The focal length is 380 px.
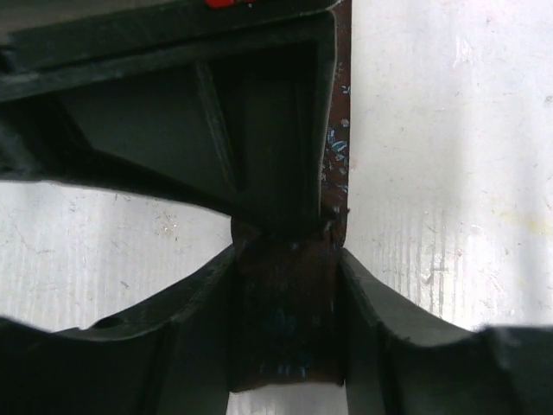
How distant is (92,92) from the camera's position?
0.248 ft

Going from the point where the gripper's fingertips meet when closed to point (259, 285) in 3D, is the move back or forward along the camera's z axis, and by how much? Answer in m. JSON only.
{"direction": "back", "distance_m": 0.029}

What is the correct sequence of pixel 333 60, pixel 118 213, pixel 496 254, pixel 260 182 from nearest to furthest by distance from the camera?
pixel 333 60 → pixel 260 182 → pixel 496 254 → pixel 118 213

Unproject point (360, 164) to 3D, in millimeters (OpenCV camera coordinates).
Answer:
(35, -18, 154)

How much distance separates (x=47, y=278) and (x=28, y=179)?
0.109 metres

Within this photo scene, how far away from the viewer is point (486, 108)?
150 millimetres

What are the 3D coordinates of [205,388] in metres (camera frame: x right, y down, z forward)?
(-0.016, 0.042, 0.088)

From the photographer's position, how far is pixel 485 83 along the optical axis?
0.151m

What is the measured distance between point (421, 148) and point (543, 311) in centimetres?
8.1

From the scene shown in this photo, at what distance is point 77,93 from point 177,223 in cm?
9.1

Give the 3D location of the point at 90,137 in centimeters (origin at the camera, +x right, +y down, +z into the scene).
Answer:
(-4.0, -1.5, 8.3)

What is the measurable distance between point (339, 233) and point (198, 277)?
1.99 inches

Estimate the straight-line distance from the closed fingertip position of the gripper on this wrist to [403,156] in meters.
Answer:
0.062

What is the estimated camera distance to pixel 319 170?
0.336ft

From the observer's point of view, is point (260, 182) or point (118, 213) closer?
point (260, 182)

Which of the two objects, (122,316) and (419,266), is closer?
(122,316)

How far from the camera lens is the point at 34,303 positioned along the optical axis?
0.547 ft

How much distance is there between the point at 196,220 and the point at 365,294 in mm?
89

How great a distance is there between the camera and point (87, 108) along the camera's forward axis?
78 millimetres

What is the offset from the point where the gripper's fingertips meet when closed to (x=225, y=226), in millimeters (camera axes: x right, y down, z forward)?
(-26, -11, 9)

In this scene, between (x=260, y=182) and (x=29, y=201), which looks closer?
(x=260, y=182)

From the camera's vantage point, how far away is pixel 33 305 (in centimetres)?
16.7

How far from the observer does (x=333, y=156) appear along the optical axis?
0.470ft

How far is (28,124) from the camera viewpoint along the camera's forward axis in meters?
0.072

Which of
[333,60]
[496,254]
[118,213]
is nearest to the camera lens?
[333,60]

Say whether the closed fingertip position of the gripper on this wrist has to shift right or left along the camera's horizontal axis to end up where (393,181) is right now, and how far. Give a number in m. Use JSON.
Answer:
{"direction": "right", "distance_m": 0.043}
